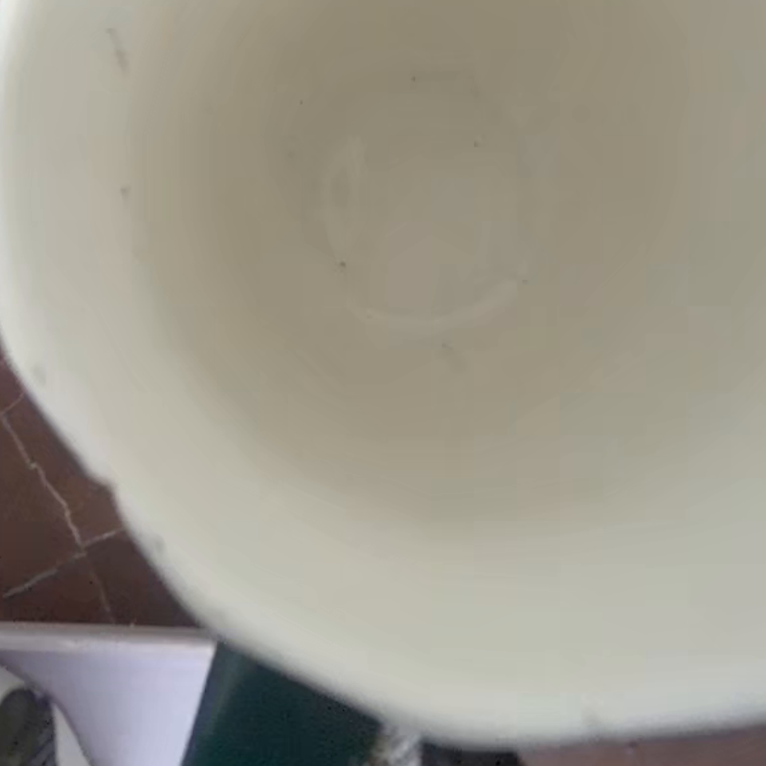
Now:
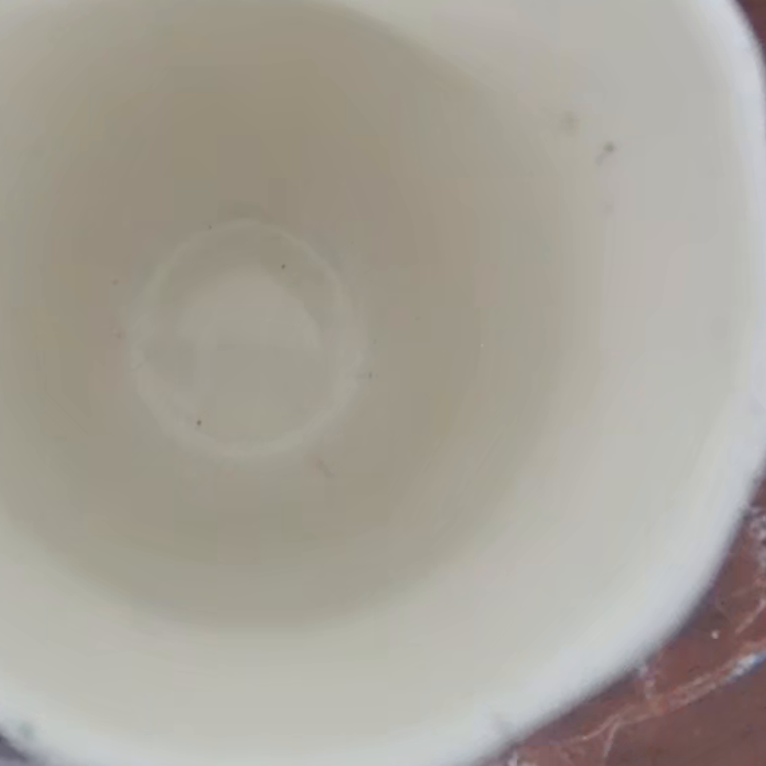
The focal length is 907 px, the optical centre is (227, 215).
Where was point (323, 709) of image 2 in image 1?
moved
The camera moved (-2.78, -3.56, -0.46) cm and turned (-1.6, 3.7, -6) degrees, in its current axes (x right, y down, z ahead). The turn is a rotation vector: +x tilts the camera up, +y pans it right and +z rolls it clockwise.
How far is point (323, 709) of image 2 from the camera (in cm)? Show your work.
Match in image 1: it moved, so can't triangulate
Depth by eye ~ 7.2 cm
